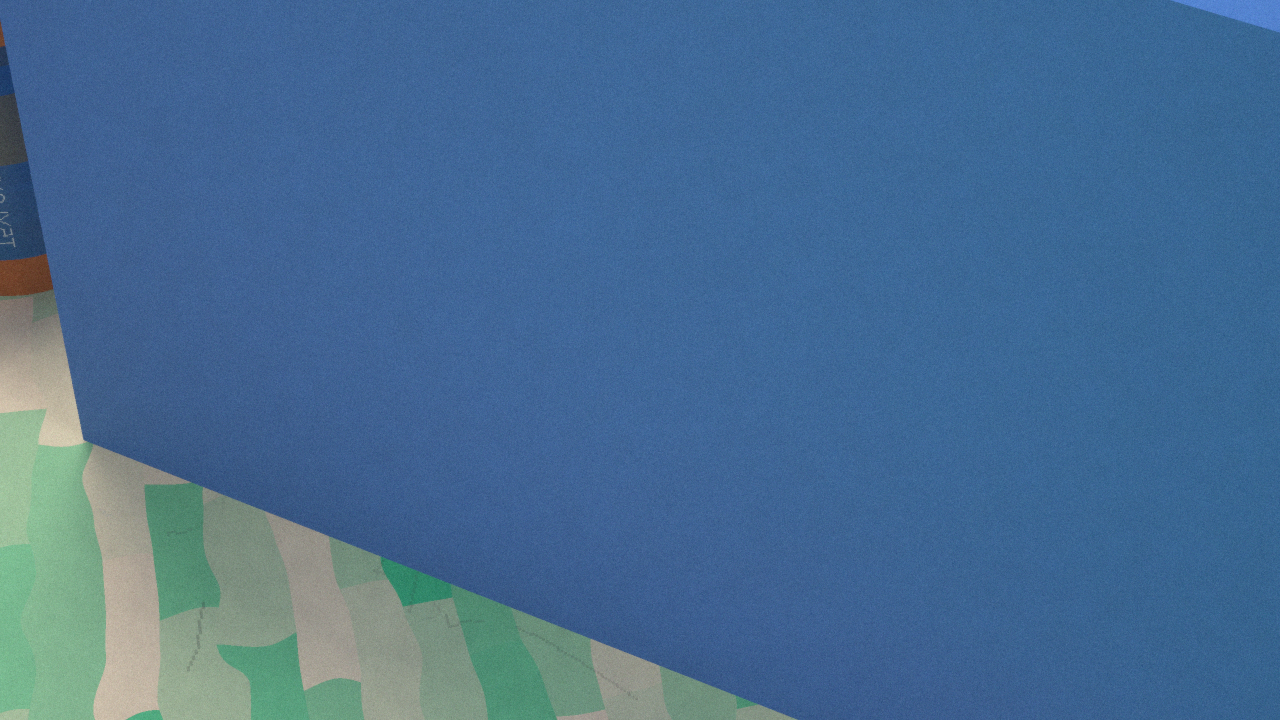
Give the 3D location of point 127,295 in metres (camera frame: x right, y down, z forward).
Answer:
(-0.131, -0.017, 0.357)

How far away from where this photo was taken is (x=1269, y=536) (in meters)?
0.280

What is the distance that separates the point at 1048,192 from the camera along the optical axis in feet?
0.815

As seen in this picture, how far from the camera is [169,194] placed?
1.074 feet

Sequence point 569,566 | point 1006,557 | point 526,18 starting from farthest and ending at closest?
1. point 569,566
2. point 1006,557
3. point 526,18

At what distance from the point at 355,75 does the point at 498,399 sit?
86 mm

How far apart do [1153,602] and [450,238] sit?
0.172m

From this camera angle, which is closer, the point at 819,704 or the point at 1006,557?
the point at 1006,557

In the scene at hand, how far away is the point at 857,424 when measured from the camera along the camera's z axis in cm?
29.9

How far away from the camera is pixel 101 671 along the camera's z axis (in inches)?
13.92

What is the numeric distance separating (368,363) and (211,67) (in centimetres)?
8.1

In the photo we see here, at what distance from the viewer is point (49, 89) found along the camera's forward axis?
1.047 ft

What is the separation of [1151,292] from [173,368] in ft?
0.808

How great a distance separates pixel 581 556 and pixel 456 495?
0.119ft

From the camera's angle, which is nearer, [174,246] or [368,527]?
[174,246]

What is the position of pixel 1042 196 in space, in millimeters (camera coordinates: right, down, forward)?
(72, -29, 249)

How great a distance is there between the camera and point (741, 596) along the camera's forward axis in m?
0.348

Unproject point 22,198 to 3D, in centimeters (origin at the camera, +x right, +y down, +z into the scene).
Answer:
(-18.6, -4.9, 42.1)

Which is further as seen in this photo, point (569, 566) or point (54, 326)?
point (54, 326)

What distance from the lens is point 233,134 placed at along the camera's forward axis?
1.011 feet

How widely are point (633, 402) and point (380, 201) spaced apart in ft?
0.237

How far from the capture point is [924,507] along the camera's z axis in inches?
12.11

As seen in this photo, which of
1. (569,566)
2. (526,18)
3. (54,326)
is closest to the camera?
(526,18)
